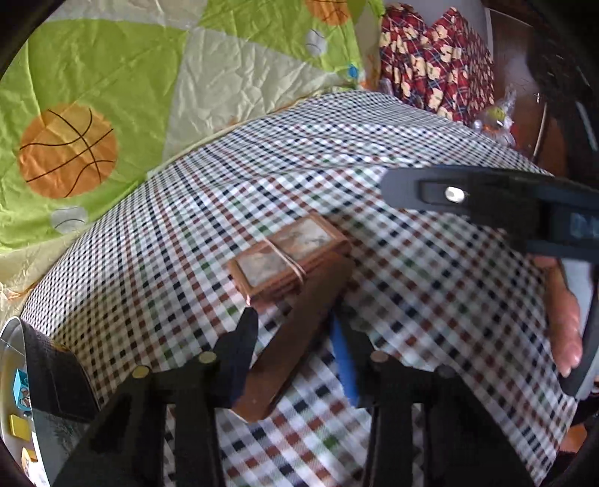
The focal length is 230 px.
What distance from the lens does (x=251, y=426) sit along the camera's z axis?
9.4cm

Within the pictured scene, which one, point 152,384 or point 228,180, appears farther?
point 228,180

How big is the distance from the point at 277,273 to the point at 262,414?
78 millimetres

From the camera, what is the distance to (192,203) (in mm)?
227

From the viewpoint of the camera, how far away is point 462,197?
0.065m

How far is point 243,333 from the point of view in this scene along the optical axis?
9.3cm

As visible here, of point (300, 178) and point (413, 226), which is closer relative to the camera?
point (413, 226)

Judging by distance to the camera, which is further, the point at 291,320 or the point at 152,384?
the point at 291,320

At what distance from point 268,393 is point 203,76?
1.286 feet

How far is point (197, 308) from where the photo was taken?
146 millimetres

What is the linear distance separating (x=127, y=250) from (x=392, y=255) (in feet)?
0.835

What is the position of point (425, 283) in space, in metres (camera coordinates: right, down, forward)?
(0.085, 0.017, 0.129)

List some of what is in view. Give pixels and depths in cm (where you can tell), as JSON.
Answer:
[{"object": "flat brown box", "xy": [288, 259], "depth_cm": 13.8}, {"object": "round metal tin", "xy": [15, 375]}, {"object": "long brown bar", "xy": [300, 330], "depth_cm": 10.8}]

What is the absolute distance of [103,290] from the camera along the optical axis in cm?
17.3

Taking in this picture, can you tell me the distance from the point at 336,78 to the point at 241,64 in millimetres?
229

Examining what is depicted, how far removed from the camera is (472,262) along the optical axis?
13.0cm

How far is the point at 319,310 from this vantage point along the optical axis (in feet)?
0.376

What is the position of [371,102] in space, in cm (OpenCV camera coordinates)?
(15.4, -30.1, 35.7)
